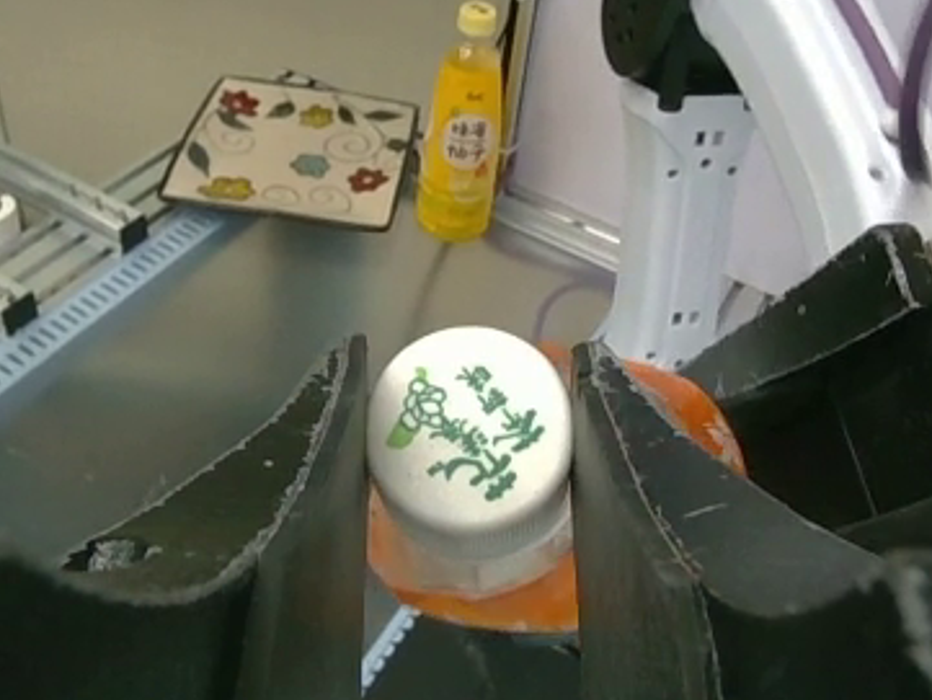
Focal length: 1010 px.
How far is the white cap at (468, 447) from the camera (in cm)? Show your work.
Physical size: about 3.5 cm
Edge pixels: (468, 329), (468, 587)
Apparent size = 587 - 329 = 258 px
Distance from the camera = focal length * physical size / apparent size = 1010 * 3.5 / 258 = 13.7 cm
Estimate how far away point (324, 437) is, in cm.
10.2
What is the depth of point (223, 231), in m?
0.899
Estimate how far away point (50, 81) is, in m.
1.231
